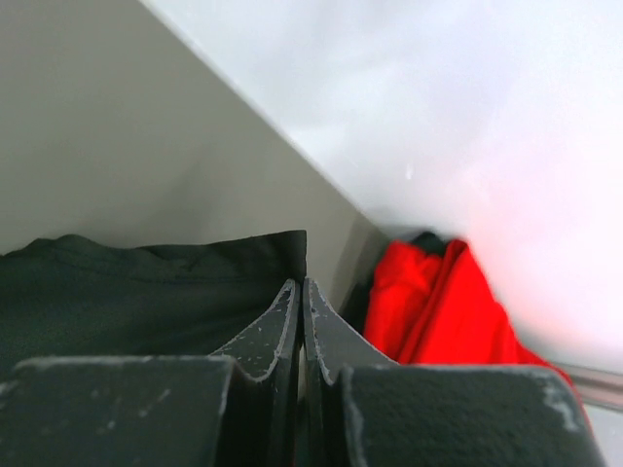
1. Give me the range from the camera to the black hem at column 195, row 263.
~8.2 in
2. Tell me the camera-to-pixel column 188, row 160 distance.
~8.9 in
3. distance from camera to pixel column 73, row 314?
~6.9 in
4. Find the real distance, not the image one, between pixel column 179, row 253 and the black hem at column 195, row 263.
~0.4 in
